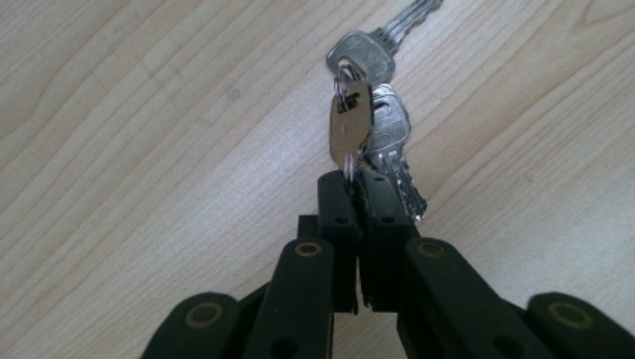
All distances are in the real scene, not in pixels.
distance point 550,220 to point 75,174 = 18.7 cm
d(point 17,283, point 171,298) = 6.7 cm
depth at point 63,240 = 13.3 cm
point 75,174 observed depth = 13.3 cm
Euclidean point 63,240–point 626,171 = 21.9 cm
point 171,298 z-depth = 12.9 cm
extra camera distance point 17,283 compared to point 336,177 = 3.4 cm
